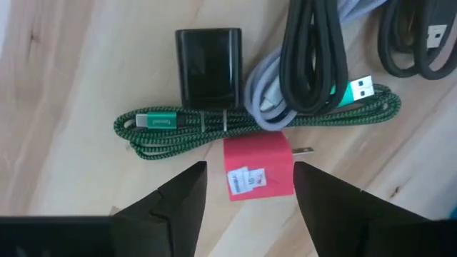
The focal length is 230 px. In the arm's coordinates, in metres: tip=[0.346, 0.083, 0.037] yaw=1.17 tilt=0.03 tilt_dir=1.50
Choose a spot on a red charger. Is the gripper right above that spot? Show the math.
Red charger: at (258, 170)
Spot straight below the gripper: (246, 146)
Gap right in the picture ≈ 0.008 m
Gap up in the picture ≈ -0.013 m
Picture right, in the arm's axes = (cos(yaw), sin(yaw)) = (cos(1.17), sin(1.17)) = (0.390, 0.921)
Picture up, in the arm's axes = (-sin(yaw), cos(yaw)) = (-0.921, 0.390)
Move = gap right × picture right + gap up × picture up = 0.008 × (0.390, 0.921) + (-0.013) × (-0.921, 0.390) = (0.015, 0.002) m
Goal = tip + move = (0.346, 0.083) + (0.015, 0.002) = (0.361, 0.085) m
Distance to move = √(0.015² + 0.002²) = 0.015 m
Lined up (within 0.02 m)? 0.015 < 0.02, so yes
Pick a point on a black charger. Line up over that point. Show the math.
Black charger: at (208, 66)
Spot straight below the gripper: (246, 146)
Gap right in the picture ≈ -0.020 m
Gap up in the picture ≈ 0.045 m
Picture right, in the arm's axes = (cos(yaw), sin(yaw)) = (cos(1.17), sin(1.17)) = (0.390, 0.921)
Picture up, in the arm's axes = (-sin(yaw), cos(yaw)) = (-0.921, 0.390)
Move = gap right × picture right + gap up × picture up = -0.020 × (0.390, 0.921) + 0.045 × (-0.921, 0.390) = (-0.049, -0.001) m
Goal = tip + move = (0.346, 0.083) + (-0.049, -0.001) = (0.297, 0.082) m
Distance to move = √((-0.049)² + (-0.001)²) = 0.049 m
Lined up to begin with (within 0.02 m)? 0.049 ≥ 0.02, so no
